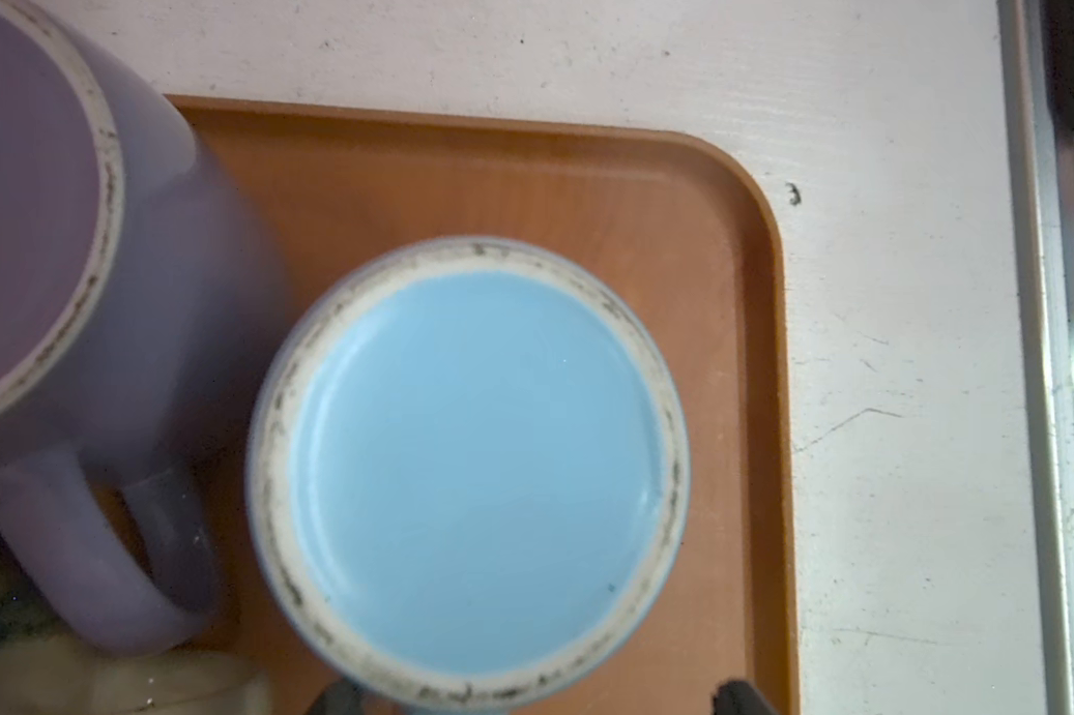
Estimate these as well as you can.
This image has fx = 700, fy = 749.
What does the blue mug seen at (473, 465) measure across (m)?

0.057 m

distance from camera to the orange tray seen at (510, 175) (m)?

0.203 m

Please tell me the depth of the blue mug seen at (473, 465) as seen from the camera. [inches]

3.7 in

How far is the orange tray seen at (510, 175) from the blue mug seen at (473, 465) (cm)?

12.5 cm

